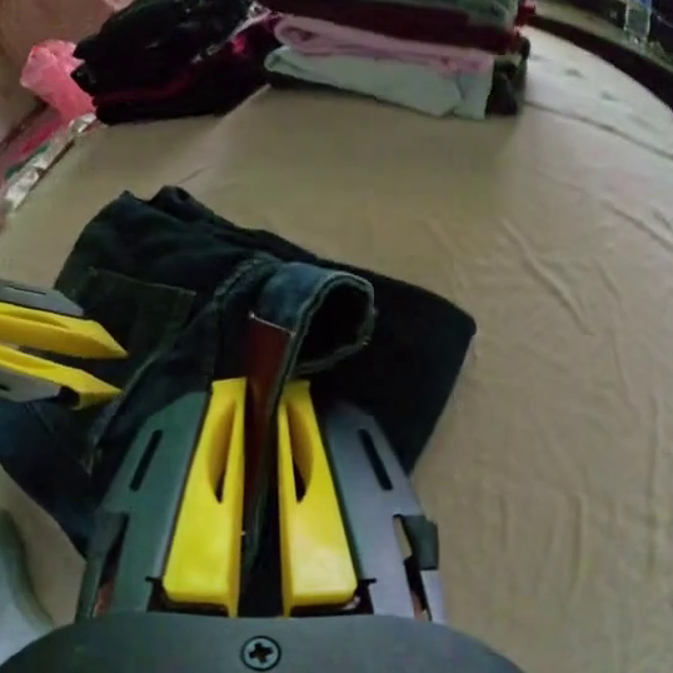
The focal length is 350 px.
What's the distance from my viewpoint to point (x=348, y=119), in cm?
47.1 cm

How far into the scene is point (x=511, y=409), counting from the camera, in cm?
26.0 cm

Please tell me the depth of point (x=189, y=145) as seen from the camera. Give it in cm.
51.0 cm

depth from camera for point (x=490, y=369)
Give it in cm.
27.8 cm

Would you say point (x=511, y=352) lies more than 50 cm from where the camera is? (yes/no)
No

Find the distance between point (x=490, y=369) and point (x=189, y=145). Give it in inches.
21.6 in

